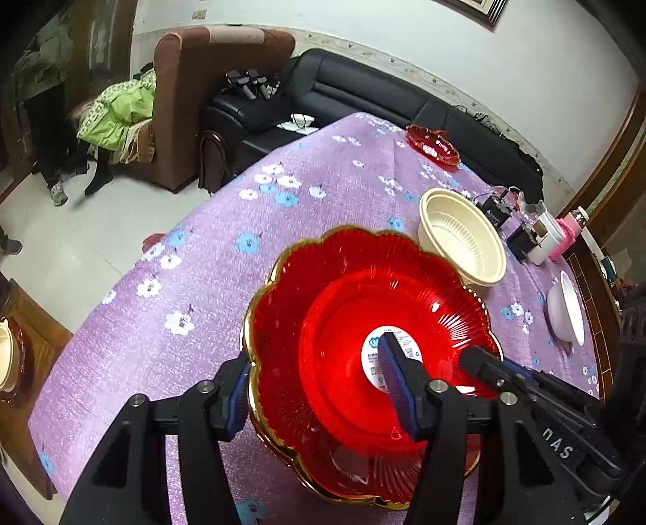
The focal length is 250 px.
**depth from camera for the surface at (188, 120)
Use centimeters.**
~92.9 cm

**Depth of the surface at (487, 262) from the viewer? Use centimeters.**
~29.3 cm

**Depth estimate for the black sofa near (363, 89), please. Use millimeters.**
~1164 mm

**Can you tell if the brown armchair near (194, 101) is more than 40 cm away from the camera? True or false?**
true

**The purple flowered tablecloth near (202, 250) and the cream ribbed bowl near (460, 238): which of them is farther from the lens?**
the cream ribbed bowl

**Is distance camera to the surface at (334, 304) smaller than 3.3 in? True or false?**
false

